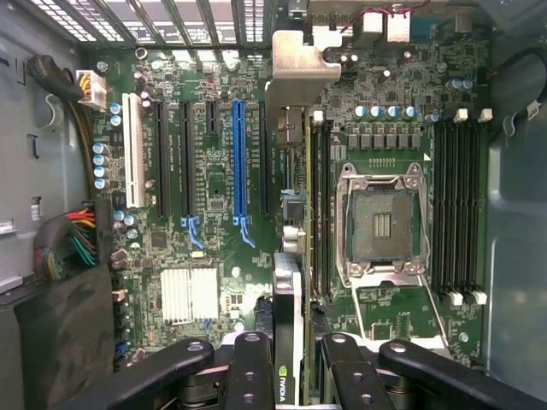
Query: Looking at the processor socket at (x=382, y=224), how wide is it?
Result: 7.5 centimetres
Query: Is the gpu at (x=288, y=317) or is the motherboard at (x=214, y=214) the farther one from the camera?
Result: The motherboard
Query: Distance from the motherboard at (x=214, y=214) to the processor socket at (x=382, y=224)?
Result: 13.7 centimetres
